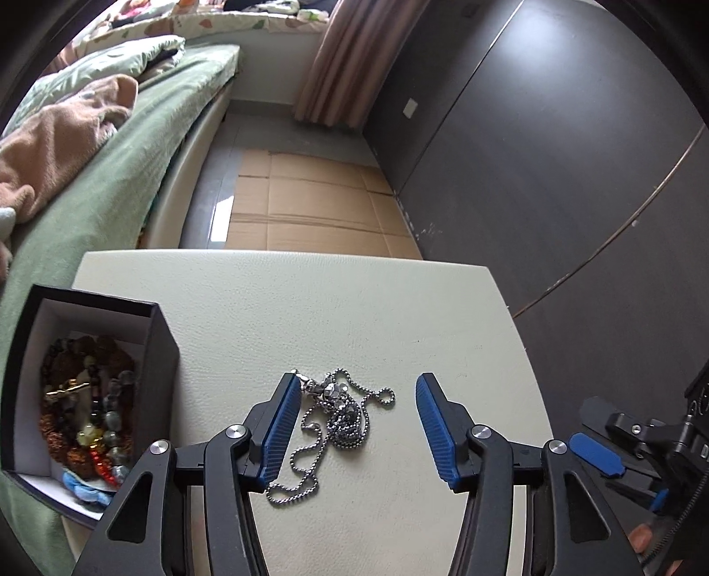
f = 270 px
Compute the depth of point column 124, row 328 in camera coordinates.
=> approximately 114 mm
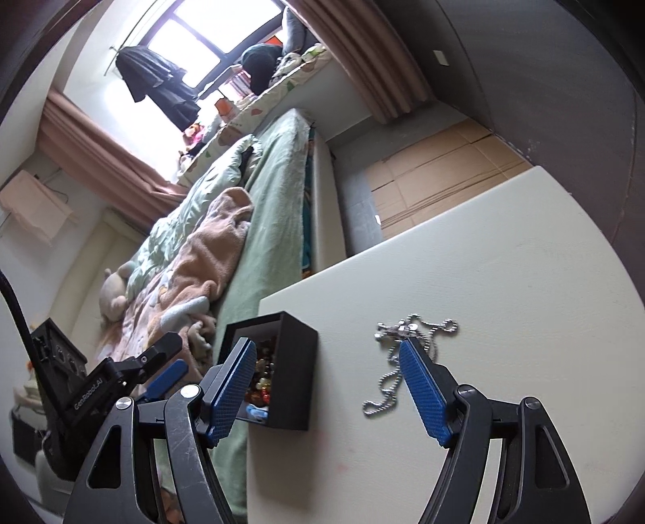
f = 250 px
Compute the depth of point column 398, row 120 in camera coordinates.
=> approximately 1333 mm
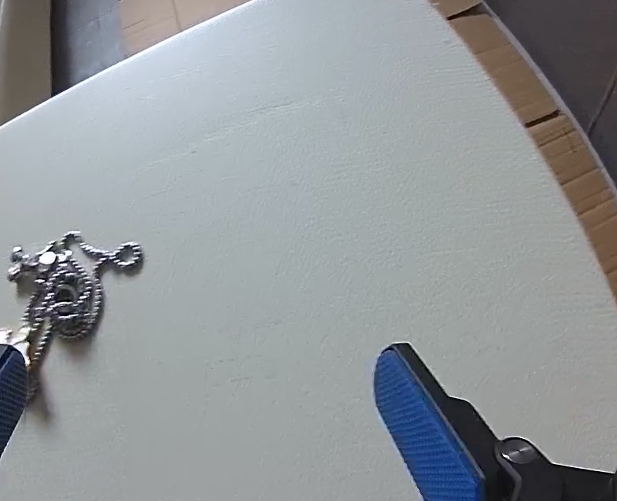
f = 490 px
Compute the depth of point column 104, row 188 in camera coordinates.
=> approximately 229 mm
